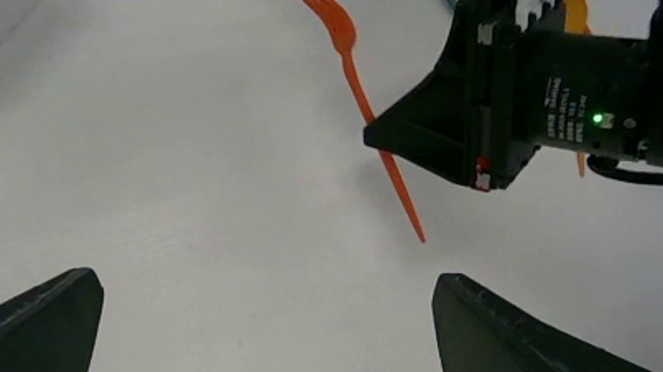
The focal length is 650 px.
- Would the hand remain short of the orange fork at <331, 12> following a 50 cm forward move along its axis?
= no
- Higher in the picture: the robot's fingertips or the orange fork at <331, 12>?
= the orange fork at <331, 12>
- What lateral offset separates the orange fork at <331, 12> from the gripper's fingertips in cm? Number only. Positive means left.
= -3.4
